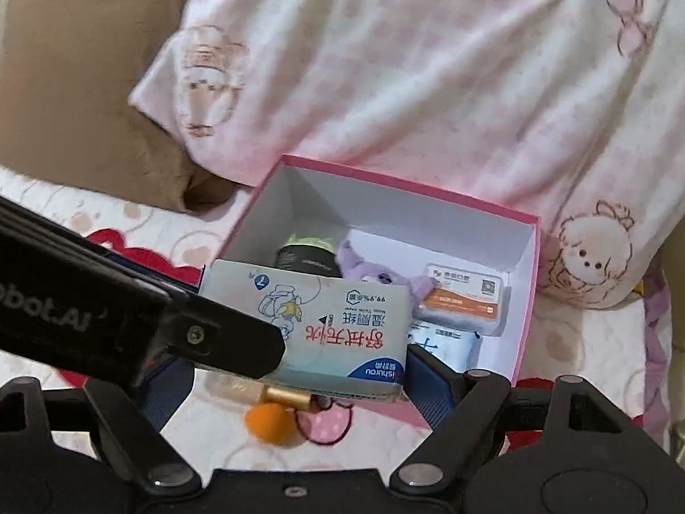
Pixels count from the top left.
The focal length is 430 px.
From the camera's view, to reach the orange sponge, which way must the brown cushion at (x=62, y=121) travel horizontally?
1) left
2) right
2
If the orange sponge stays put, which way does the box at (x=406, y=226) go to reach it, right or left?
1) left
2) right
1
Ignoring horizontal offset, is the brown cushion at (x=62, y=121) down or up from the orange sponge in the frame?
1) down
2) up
2
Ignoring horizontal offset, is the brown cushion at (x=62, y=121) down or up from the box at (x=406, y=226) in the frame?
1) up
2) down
1
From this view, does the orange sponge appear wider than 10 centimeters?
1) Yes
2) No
2
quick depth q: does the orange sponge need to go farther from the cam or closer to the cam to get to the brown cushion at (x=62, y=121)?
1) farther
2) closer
1
